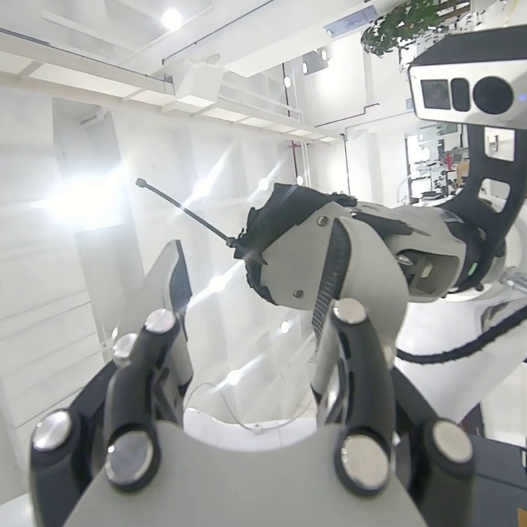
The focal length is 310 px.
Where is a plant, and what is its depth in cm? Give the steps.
Pixel: (412, 16)
Edge pixels: (394, 8), (414, 39)
Apparent size = √((414 - 394)² + (39 - 8)²) = 37 px
True size ≈ 53.2 cm
Distance = focal length × true size / apparent size = 310 × 53.2 / 37 = 445.7 cm
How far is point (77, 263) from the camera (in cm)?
464.1
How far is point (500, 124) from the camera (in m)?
0.139
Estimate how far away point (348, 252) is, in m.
0.095
